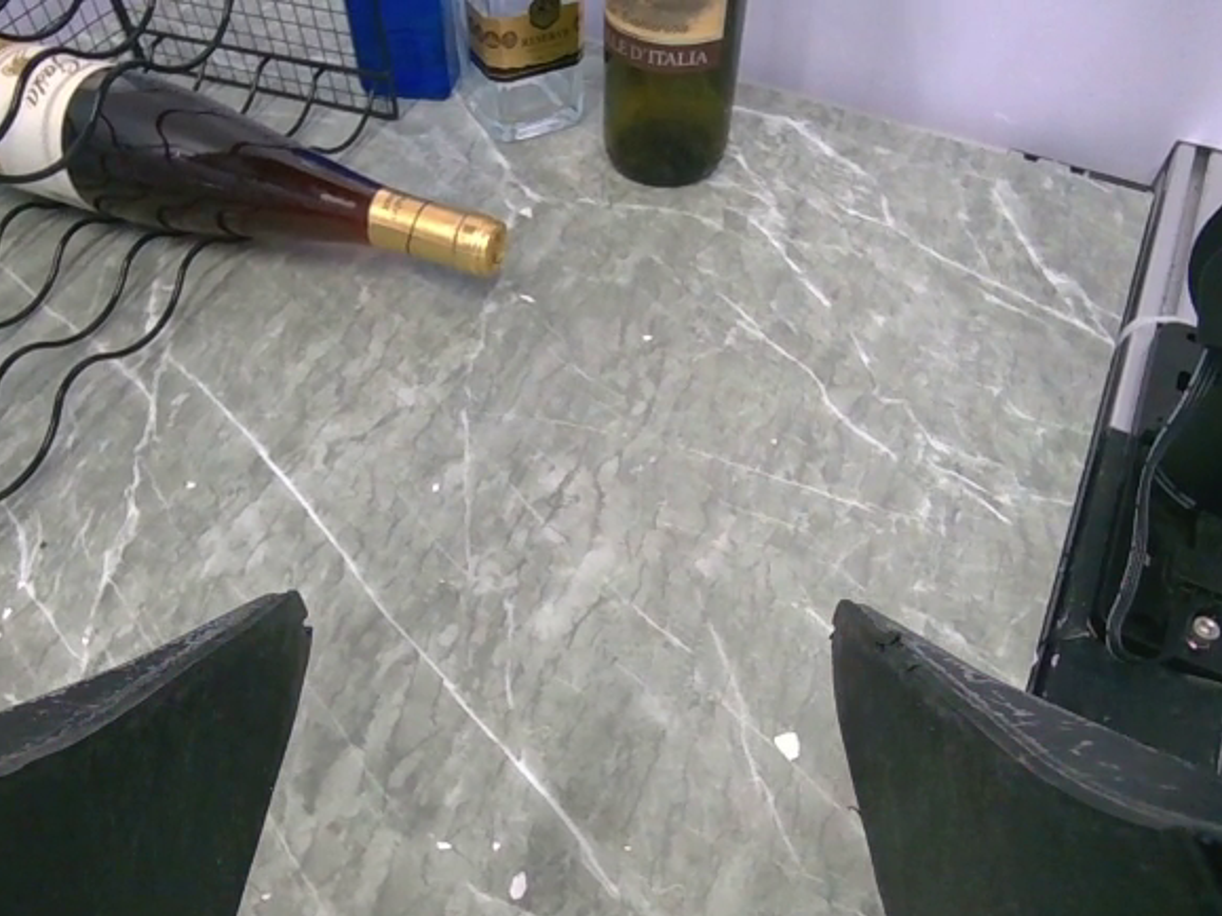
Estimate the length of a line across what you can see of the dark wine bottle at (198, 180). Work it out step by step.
True span: about 6.6 cm
Endpoints: (184, 230), (220, 104)
Span in the image = sqrt((220 - 184)^2 + (230 - 104)^2) = 131 px
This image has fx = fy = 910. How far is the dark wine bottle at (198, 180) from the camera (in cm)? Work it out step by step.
Depth = focal length * true span / span in the image = 910 * 6.6 / 131 = 45.8 cm
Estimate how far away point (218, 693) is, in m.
0.12
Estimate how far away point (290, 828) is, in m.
0.31
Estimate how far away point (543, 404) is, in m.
0.43
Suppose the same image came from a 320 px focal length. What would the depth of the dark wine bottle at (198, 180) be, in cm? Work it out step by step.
Depth = focal length * true span / span in the image = 320 * 6.6 / 131 = 16.1 cm
